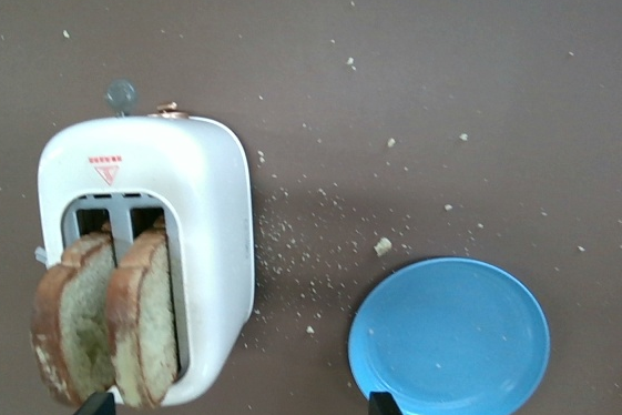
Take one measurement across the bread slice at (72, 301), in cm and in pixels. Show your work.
True size ≈ 10.4 cm
Opposite edges: (72, 403), (73, 243)
Apparent size = √((73 - 72)² + (403 - 243)²) = 160 px
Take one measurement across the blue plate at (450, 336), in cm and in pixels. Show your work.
True size ≈ 19.7 cm
Opposite edges: (373, 291), (528, 396)
Apparent size = √((528 - 373)² + (396 - 291)²) = 187 px
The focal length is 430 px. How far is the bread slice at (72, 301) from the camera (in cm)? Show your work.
Depth = focal length · true size / apparent size = 430 · 10.4 / 160 = 27.9 cm
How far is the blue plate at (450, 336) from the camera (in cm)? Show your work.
Depth = focal length · true size / apparent size = 430 · 19.7 / 187 = 45.3 cm
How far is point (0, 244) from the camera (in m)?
0.503
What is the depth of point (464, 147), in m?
0.415
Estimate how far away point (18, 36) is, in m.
0.442
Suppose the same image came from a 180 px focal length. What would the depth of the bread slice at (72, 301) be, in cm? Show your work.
Depth = focal length · true size / apparent size = 180 · 10.4 / 160 = 11.7 cm
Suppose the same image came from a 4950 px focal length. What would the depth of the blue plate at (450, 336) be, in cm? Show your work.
Depth = focal length · true size / apparent size = 4950 · 19.7 / 187 = 521.5 cm
